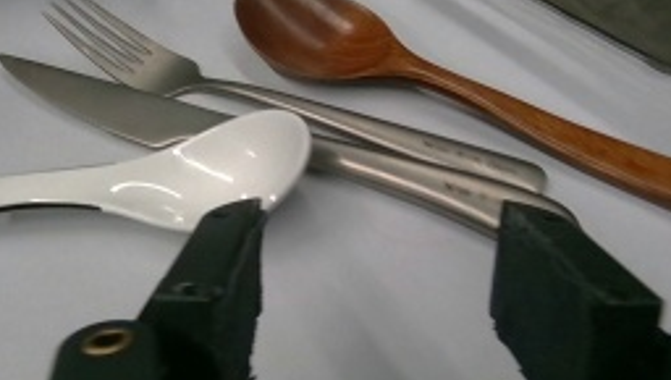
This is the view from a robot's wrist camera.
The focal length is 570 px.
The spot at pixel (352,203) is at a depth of 7 in.
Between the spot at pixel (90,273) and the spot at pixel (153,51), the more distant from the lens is the spot at pixel (153,51).
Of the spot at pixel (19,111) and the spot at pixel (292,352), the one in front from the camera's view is the spot at pixel (292,352).
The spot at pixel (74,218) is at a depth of 7 in.
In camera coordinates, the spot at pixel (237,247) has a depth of 3 in.
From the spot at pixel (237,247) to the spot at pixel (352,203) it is 4 in.
